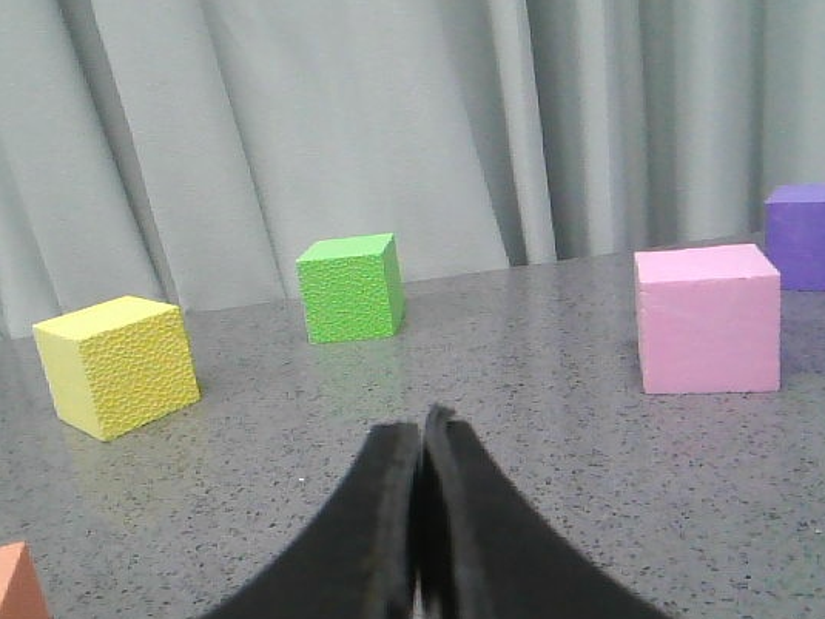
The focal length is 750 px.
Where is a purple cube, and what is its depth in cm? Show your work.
Pixel: (821, 223)
Edges: (819, 184), (819, 289)
Size in pixels = 289 - 184 = 105 px
True size ≈ 7.1 cm
Depth = focal length · true size / size in pixels = 750 · 7.1 / 105 = 50.7 cm
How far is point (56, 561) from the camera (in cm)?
30.9
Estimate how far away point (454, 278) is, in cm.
63.7
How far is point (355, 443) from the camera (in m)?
0.373
